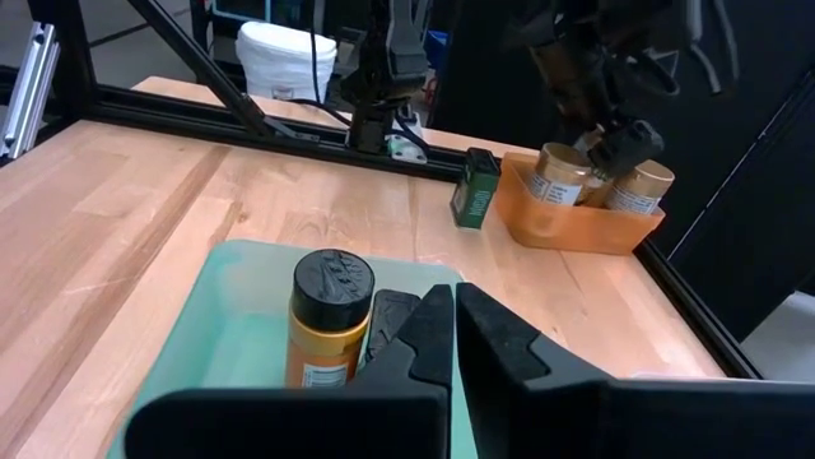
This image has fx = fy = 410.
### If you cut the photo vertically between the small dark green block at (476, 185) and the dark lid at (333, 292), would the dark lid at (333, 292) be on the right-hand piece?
no

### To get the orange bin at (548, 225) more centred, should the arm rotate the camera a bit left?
no

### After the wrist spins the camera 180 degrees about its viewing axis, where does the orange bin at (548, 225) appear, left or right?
left

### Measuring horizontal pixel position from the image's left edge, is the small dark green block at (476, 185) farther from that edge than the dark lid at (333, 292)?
yes

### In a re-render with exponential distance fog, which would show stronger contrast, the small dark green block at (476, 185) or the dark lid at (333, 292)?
the dark lid

